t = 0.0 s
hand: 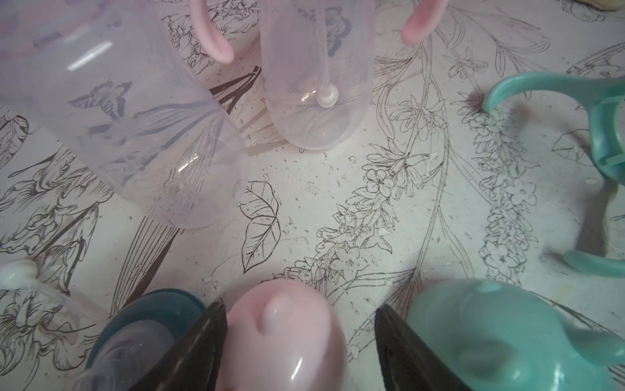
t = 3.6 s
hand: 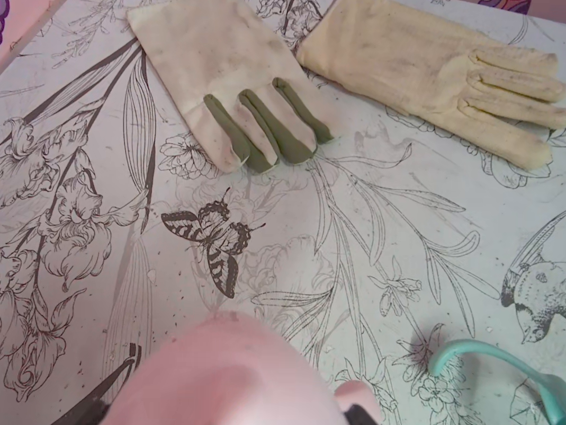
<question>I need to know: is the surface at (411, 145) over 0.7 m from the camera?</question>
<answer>no</answer>
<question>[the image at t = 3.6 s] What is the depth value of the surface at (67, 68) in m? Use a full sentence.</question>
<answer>Measured from the camera, the surface at (67, 68) is 0.365 m away.</answer>
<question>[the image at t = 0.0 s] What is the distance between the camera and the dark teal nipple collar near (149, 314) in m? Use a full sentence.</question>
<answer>From where the picture was taken, the dark teal nipple collar near (149, 314) is about 0.119 m away.</answer>
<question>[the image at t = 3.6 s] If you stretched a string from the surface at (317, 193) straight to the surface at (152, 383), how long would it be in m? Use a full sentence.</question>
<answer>The vector from the surface at (317, 193) to the surface at (152, 383) has a length of 0.265 m.</answer>
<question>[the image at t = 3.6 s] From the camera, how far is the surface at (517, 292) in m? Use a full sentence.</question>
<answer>From the look of it, the surface at (517, 292) is 0.303 m from the camera.</answer>
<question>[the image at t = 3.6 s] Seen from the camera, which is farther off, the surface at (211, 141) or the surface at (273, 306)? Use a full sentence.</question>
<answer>Between the surface at (211, 141) and the surface at (273, 306), the more distant from the lens is the surface at (211, 141).</answer>
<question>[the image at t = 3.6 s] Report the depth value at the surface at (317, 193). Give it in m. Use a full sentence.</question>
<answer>In camera coordinates, the surface at (317, 193) has a depth of 0.326 m.</answer>
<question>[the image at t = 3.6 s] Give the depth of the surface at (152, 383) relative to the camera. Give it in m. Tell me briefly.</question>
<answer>The depth of the surface at (152, 383) is 0.071 m.</answer>
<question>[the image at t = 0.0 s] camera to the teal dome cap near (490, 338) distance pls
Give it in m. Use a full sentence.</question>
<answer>The scene depth at the teal dome cap near (490, 338) is 0.086 m.</answer>
